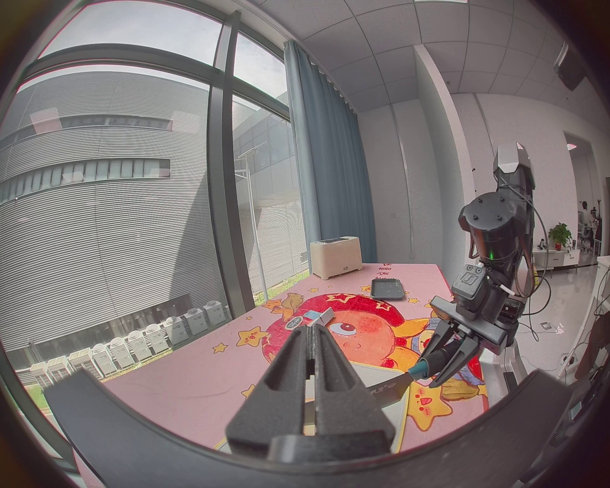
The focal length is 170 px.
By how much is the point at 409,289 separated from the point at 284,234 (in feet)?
2.834

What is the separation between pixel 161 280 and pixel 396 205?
3.046 meters

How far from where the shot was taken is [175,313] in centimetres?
58.0

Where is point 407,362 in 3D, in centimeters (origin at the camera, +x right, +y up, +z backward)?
(18.6, -21.3, -23.2)

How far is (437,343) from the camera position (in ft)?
0.489

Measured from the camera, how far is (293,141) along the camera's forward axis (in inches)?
45.01

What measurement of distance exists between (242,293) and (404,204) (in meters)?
2.756

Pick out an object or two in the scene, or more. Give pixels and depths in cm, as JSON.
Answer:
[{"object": "dark tray", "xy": [388, 288], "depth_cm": 52.8}]

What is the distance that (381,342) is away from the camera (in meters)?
0.300

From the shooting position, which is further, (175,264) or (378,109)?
(378,109)

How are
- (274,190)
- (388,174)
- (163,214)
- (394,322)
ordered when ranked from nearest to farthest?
(394,322)
(163,214)
(274,190)
(388,174)

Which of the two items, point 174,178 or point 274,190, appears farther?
point 274,190

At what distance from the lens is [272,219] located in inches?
42.13

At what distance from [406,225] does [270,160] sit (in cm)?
241.2

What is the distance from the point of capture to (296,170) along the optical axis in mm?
1159

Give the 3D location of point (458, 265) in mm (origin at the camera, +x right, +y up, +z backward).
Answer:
(1690, -225, -1425)

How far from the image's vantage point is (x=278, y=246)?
43.84 inches

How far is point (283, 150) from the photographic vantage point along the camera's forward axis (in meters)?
1.178
